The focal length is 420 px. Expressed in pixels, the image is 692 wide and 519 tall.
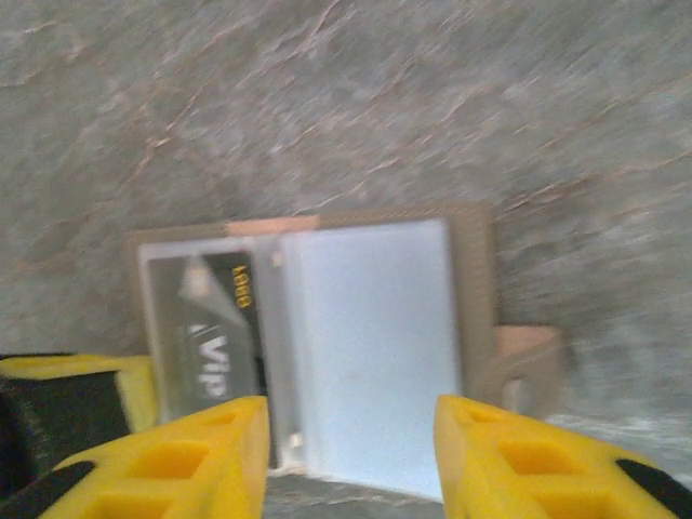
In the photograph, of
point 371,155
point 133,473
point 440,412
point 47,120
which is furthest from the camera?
point 47,120

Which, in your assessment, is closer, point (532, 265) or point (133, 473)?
point (133, 473)

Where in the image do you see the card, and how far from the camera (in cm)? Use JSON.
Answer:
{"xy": [211, 335], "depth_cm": 17.4}

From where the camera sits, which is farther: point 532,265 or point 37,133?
point 37,133

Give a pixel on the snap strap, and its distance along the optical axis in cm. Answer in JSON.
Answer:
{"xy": [530, 357], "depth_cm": 13.2}

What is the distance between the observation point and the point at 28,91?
220 mm

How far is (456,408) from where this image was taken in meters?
0.08

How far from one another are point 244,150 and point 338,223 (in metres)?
0.05

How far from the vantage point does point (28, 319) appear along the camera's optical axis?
24.1cm

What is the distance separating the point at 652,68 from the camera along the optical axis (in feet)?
0.37

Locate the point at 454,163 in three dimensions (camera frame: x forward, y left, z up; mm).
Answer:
(137, -34, 30)

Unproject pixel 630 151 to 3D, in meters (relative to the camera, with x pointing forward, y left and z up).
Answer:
(0.117, -0.079, 0.029)

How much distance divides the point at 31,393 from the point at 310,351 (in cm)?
9.1

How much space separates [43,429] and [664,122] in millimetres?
209

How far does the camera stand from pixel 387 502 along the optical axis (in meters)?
0.16

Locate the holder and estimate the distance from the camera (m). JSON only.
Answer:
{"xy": [476, 281], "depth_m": 0.138}

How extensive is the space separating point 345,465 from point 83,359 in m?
0.12

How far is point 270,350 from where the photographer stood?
0.16 m

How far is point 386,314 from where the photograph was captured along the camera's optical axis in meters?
0.14

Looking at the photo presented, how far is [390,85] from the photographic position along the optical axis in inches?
5.61
